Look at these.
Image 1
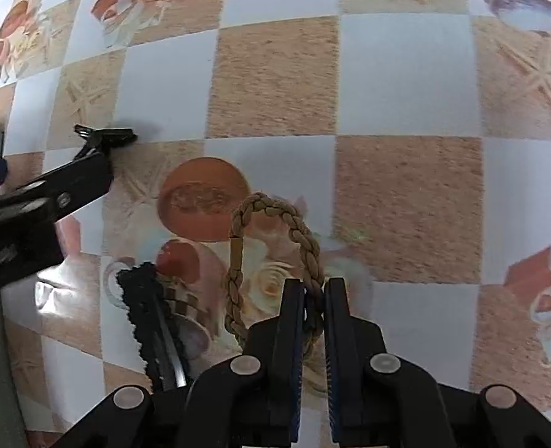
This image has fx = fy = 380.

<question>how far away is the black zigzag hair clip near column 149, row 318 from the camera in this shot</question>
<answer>185 mm</answer>
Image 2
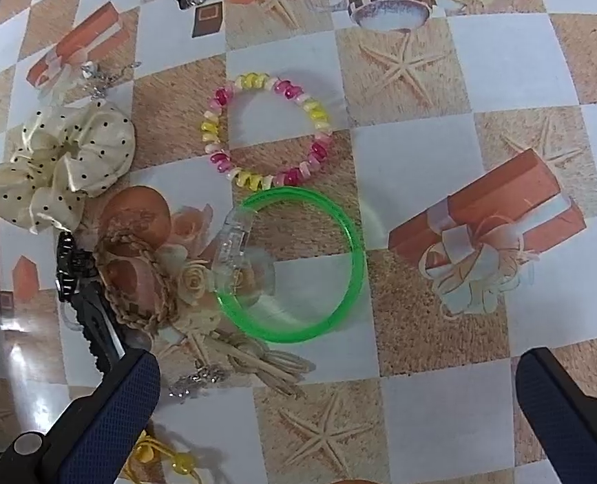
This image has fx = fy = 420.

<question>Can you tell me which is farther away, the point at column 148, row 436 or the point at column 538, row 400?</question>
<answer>the point at column 148, row 436</answer>
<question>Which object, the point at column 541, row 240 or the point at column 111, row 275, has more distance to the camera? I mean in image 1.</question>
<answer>the point at column 111, row 275</answer>
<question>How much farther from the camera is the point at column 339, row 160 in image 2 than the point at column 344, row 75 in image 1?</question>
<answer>51 mm</answer>
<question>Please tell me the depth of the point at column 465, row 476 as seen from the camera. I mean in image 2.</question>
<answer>187 mm</answer>
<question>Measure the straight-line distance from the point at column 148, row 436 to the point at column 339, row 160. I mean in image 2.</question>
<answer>192 mm</answer>
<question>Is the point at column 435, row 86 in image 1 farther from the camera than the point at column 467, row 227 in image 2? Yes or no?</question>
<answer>no</answer>
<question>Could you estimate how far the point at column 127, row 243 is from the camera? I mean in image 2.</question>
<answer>234 mm</answer>
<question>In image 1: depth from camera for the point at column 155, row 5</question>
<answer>204 mm</answer>
